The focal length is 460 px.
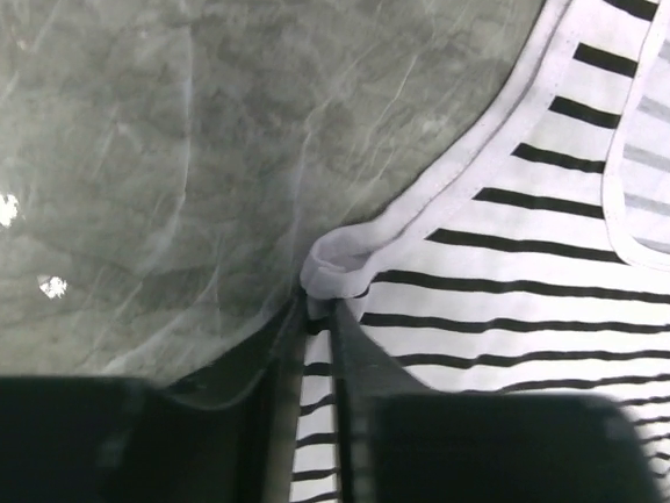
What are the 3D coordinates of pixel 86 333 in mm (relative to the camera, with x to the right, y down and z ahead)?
(-71, 23, 128)

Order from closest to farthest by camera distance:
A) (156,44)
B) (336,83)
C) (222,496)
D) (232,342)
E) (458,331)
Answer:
(222,496)
(156,44)
(336,83)
(232,342)
(458,331)

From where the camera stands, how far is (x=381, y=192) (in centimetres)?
14.7

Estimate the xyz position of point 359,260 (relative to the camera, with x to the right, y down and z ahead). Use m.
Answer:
(0.008, 0.003, 0.148)

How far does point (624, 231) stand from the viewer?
0.20 metres

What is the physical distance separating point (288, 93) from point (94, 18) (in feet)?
0.16

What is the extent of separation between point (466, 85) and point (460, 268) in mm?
64

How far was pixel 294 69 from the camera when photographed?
0.12m

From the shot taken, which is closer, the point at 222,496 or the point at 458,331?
the point at 222,496

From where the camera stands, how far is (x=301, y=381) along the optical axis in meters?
0.15

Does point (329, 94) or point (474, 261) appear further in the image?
point (474, 261)

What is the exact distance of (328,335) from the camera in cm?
15.8

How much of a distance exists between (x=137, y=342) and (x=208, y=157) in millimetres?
60

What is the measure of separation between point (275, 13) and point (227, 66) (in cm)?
1.8

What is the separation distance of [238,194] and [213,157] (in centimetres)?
1.3

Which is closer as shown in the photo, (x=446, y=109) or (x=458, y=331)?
(x=446, y=109)

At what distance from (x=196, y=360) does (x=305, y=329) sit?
0.120 feet

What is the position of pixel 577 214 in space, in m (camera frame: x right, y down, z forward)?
(0.096, -0.015, 0.179)

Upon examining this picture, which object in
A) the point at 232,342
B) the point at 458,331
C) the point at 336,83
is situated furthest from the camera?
the point at 458,331

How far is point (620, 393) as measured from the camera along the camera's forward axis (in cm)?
25.9

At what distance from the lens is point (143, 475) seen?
0.04 m

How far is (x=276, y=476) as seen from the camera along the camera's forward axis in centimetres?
9.4

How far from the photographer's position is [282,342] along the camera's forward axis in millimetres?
102
